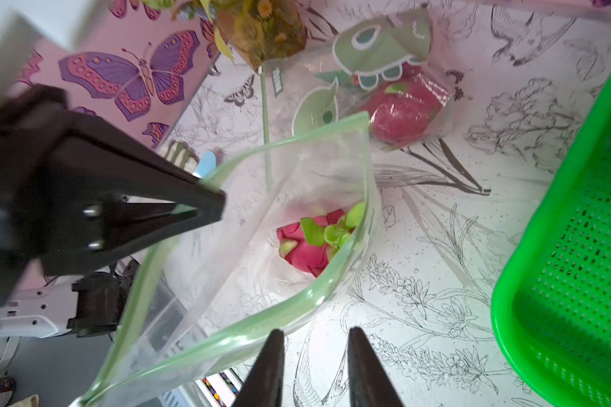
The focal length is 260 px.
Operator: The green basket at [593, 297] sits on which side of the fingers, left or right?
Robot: Right.
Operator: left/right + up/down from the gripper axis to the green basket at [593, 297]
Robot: Right 31.7 cm / down 14.2 cm.
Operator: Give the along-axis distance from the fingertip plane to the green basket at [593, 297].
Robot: Approximately 15.8 cm.
